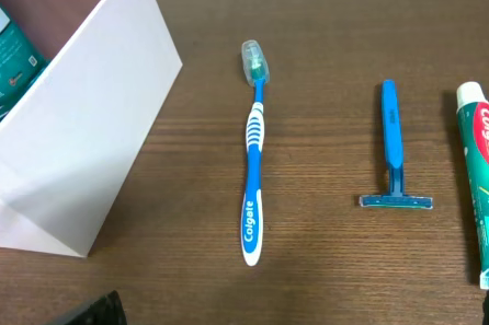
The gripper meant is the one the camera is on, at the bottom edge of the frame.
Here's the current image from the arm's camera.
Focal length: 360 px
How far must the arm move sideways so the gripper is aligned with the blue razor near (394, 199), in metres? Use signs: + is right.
+0.060

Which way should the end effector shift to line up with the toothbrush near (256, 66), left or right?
left

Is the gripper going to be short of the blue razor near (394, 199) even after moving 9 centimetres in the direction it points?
yes

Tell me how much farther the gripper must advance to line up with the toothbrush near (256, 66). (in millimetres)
227

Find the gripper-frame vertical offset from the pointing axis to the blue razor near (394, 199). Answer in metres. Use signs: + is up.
-0.030

